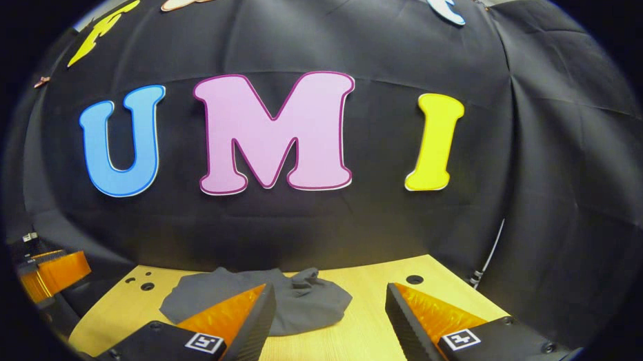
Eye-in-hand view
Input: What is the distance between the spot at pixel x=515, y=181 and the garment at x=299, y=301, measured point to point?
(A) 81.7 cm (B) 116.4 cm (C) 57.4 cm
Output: (A) 81.7 cm
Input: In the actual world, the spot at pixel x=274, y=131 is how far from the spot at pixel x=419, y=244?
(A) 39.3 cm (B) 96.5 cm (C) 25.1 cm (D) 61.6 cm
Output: (D) 61.6 cm
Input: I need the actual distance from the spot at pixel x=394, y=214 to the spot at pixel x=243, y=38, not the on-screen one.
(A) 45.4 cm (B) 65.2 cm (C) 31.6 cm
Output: (B) 65.2 cm
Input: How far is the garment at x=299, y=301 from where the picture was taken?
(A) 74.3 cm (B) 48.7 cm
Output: (B) 48.7 cm
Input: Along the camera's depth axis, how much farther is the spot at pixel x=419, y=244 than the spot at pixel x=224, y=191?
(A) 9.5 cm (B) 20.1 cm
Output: (B) 20.1 cm
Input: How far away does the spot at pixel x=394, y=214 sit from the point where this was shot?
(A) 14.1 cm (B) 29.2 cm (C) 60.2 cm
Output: (C) 60.2 cm
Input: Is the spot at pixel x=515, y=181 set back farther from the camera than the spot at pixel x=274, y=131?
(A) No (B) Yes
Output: (B) Yes
